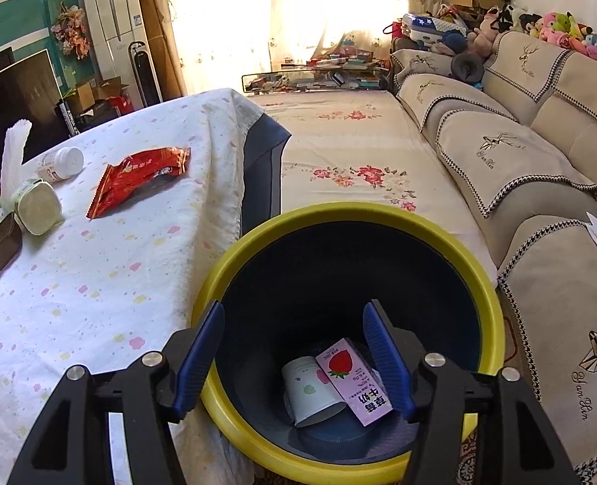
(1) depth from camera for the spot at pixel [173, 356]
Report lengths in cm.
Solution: The camera is 7.8 cm from the spot at pixel [173, 356].
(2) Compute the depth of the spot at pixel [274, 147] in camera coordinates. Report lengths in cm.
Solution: The spot at pixel [274, 147] sits about 45.4 cm away.
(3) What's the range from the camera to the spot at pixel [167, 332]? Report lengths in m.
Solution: Estimated at 0.131 m.
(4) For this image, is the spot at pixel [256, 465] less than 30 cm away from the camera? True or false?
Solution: True.
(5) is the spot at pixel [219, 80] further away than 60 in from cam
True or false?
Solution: True.
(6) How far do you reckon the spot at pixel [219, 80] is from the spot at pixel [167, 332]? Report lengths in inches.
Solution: Best guess: 112.7 in.
